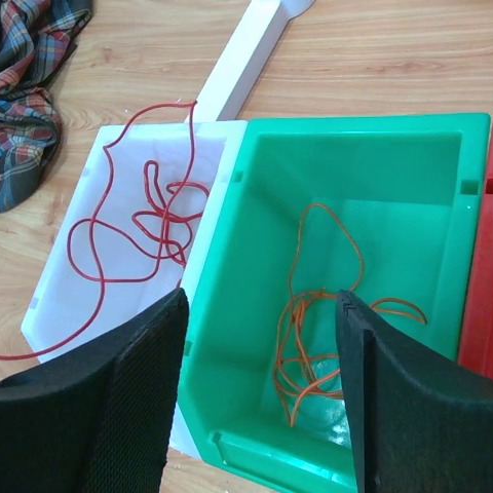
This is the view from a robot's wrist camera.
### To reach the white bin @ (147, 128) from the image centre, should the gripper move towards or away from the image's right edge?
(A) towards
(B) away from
B

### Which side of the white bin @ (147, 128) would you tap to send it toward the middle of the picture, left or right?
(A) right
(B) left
B

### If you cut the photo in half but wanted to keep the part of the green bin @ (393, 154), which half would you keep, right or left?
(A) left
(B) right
B

